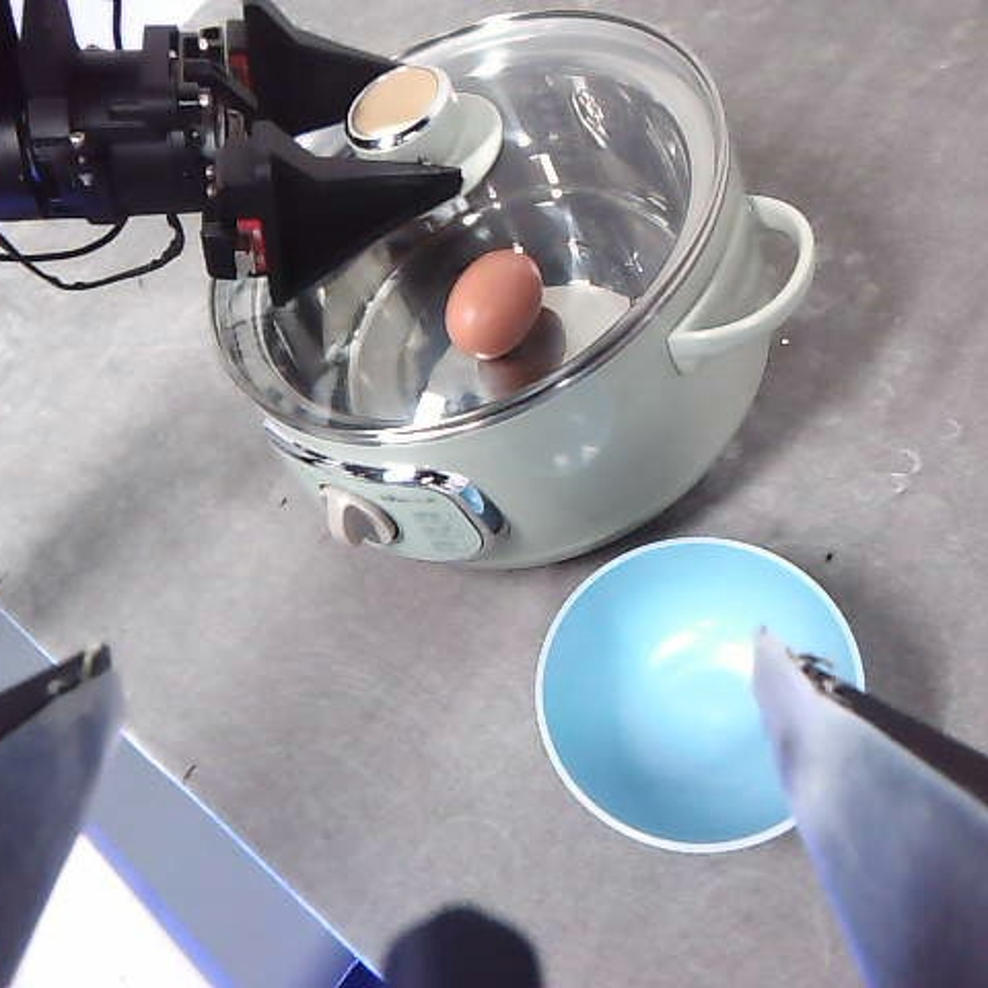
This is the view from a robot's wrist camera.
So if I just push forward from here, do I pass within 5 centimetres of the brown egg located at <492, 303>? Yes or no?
Yes
